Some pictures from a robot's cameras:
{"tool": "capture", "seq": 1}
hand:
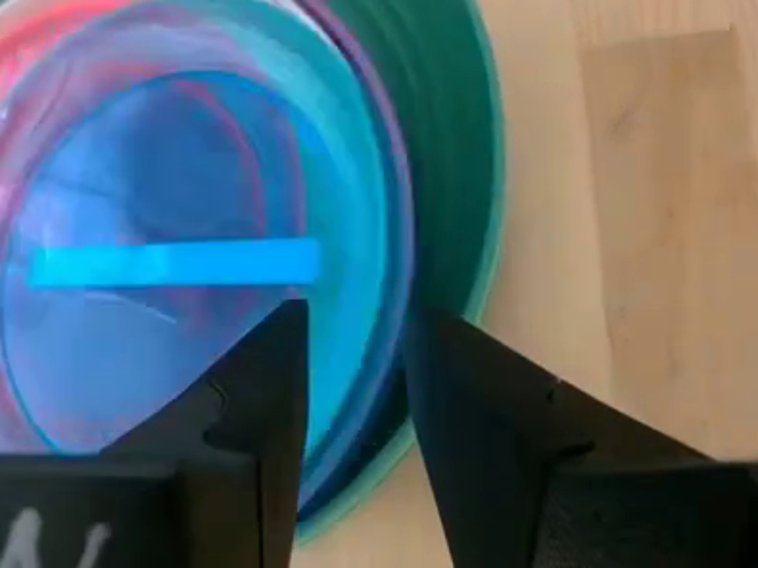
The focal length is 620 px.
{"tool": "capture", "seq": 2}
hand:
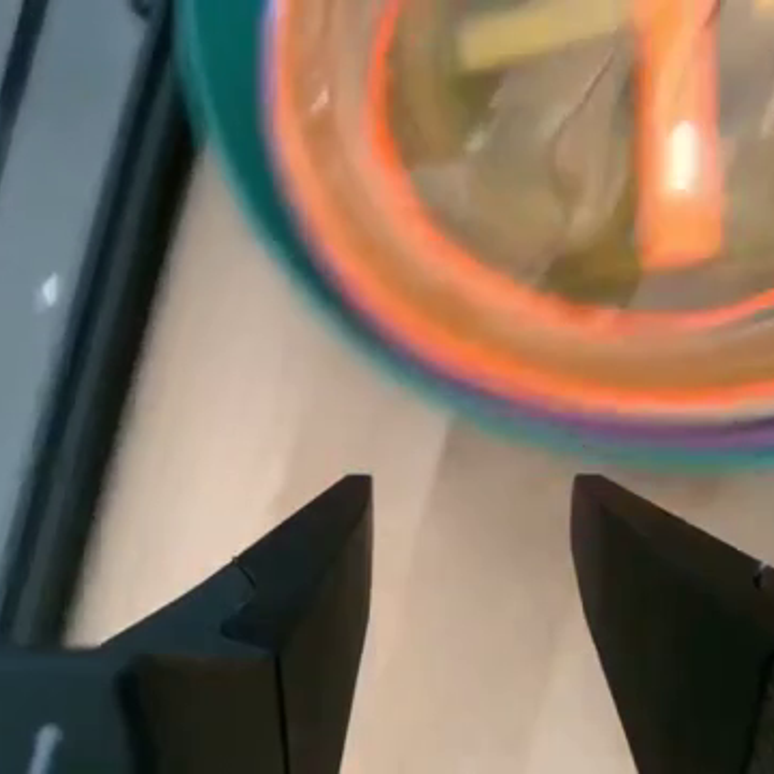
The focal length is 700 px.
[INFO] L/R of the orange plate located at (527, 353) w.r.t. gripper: right
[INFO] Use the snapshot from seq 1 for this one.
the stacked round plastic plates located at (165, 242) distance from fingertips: 4.0 inches
